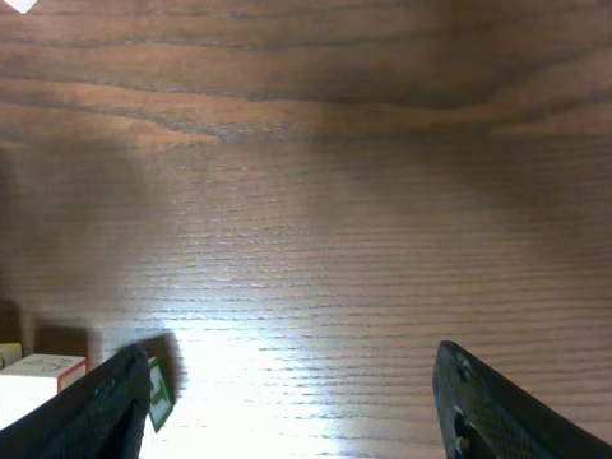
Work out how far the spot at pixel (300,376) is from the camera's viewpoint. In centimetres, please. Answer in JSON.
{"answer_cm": 21.8}
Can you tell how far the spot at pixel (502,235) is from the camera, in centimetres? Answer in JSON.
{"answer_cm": 21.7}
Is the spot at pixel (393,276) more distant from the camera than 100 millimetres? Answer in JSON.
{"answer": true}
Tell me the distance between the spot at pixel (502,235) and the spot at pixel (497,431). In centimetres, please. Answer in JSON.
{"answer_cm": 16.5}
